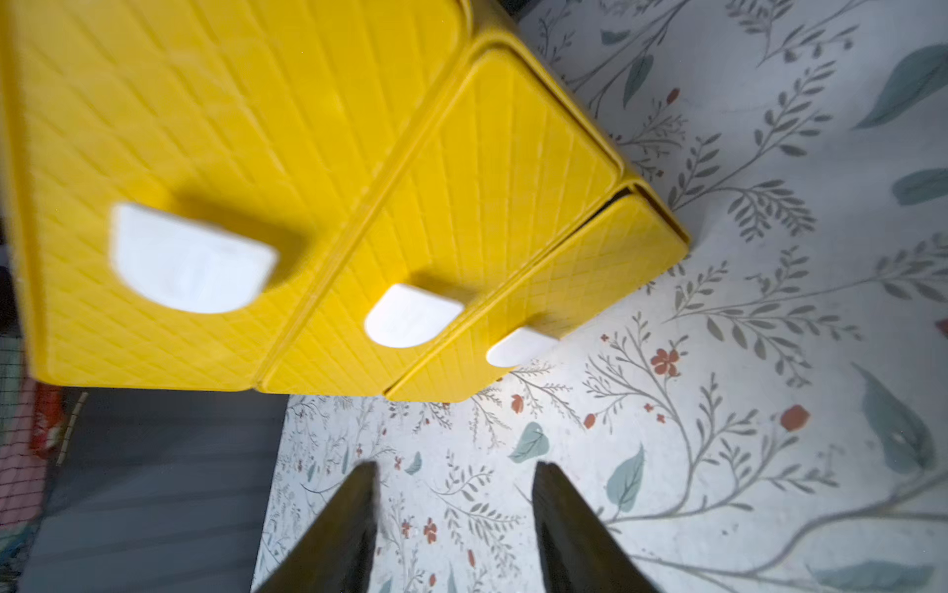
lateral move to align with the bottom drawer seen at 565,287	right 5.0 centimeters
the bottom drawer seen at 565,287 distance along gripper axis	8.3 centimeters
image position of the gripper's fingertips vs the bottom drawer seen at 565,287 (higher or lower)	lower
